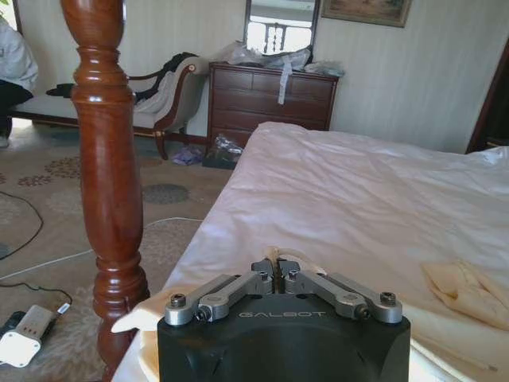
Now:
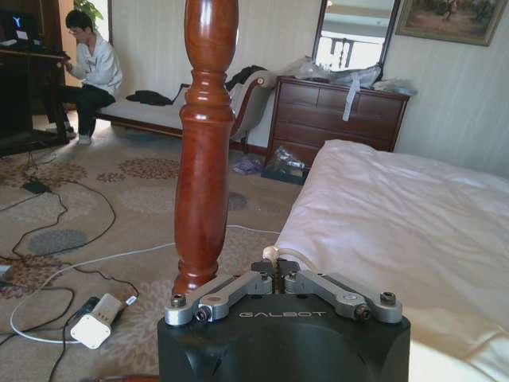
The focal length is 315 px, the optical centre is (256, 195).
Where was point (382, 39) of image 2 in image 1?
[310, 23]
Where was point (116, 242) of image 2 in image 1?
[45, 249]
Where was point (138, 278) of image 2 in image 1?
[72, 285]
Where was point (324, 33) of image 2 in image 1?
[253, 18]
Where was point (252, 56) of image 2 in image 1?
[182, 42]
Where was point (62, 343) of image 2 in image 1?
out of view
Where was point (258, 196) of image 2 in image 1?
[200, 186]
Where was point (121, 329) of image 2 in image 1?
[54, 341]
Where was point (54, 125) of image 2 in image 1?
out of view
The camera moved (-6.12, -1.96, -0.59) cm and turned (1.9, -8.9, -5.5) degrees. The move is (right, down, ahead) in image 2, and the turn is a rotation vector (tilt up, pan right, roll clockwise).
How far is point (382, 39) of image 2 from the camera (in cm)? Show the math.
Match in image 1: (310, 23)
Lens distortion: small
With the camera's turn undone = (310, 23) rotated by (-1.9, 8.9, 5.5) degrees = (377, 38)
Shift in x = 377 - 382 = -5 px, too small to triangulate
Depth by eye ≈ 295.9 cm
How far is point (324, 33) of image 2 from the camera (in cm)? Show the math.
Match in image 1: (253, 18)
Lens distortion: small
With the camera's turn undone = (253, 18) rotated by (-1.9, 8.9, 5.5) degrees = (318, 32)
Shift in x = 318 - 324 = -6 px, too small to triangulate
Depth by eye ≈ 305.7 cm
